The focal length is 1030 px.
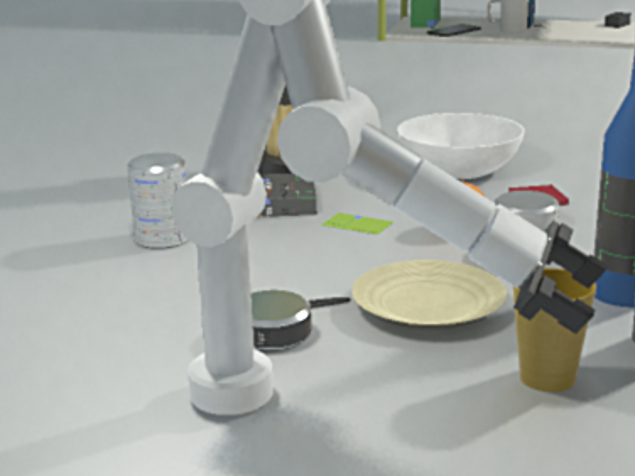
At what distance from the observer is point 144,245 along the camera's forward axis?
1340 mm

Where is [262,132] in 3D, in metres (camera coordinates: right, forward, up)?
(-0.046, 0.863, 0.088)

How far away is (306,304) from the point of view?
1.092 m

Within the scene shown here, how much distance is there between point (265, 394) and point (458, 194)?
0.965 ft

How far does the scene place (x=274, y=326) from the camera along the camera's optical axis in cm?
105.6

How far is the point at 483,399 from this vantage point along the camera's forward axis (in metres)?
0.971

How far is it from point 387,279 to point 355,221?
0.223m

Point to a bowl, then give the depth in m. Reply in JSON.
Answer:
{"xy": [463, 135], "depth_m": 1.676}

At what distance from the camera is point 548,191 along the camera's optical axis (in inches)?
58.49

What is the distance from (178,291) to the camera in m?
1.216

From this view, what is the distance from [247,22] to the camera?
0.824m

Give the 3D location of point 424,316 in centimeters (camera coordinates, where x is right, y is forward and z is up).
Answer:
(11.8, 112.9, -8.6)

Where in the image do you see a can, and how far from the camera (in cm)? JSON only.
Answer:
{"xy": [279, 319], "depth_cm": 106.0}

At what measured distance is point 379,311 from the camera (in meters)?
1.121
